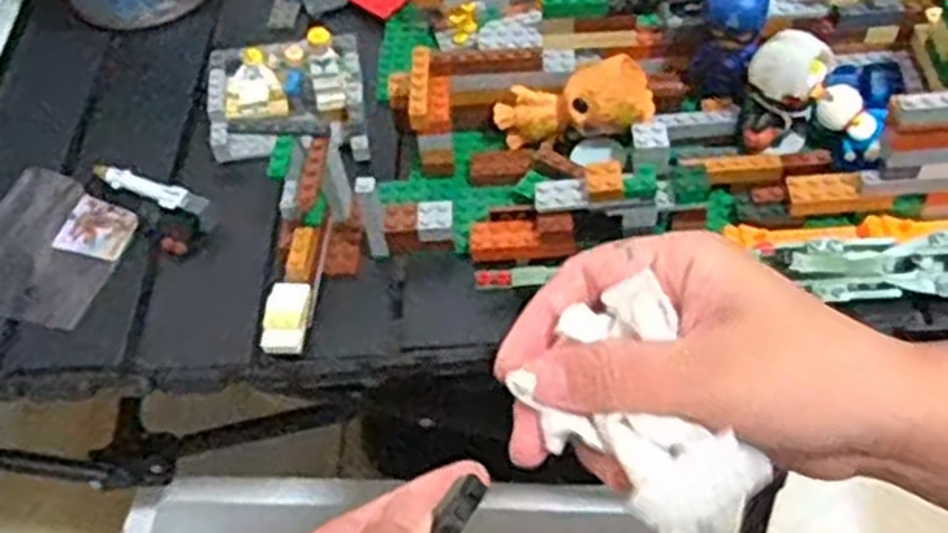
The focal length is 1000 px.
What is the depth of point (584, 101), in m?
0.48
